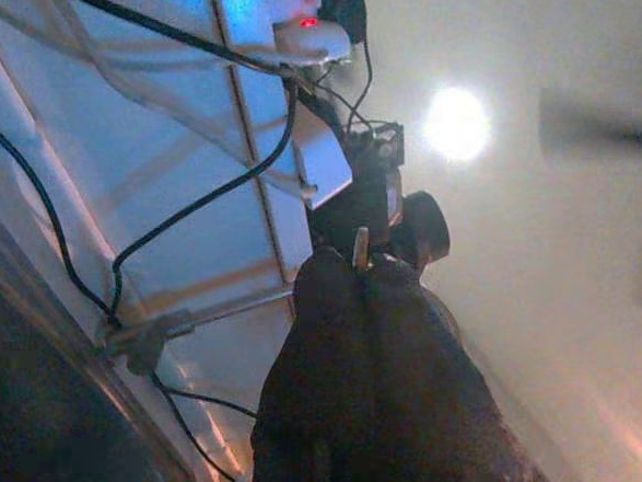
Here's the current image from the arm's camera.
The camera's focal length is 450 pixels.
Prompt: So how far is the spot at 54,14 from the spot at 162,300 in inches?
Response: 11.2

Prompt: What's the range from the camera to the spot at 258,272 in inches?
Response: 19.7

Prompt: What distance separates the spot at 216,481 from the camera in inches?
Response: 24.7

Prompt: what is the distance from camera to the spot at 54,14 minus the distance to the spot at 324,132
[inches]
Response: -3.5

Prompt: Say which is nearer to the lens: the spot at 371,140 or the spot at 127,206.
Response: spot at 127,206

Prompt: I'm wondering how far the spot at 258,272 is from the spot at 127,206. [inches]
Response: 6.1

